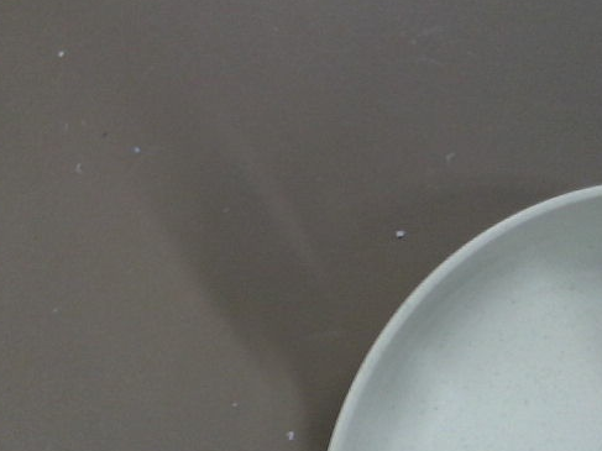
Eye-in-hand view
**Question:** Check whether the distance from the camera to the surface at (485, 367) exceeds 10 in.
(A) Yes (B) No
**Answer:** B

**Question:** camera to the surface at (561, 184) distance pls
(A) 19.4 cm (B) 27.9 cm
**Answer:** A

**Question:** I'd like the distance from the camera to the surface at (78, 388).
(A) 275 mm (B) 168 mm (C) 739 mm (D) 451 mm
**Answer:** B

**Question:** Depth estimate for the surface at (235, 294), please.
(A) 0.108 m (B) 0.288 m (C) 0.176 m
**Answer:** C

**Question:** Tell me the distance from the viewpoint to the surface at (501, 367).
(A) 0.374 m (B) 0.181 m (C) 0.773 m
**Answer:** B

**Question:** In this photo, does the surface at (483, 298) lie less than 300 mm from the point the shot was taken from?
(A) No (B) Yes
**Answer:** B

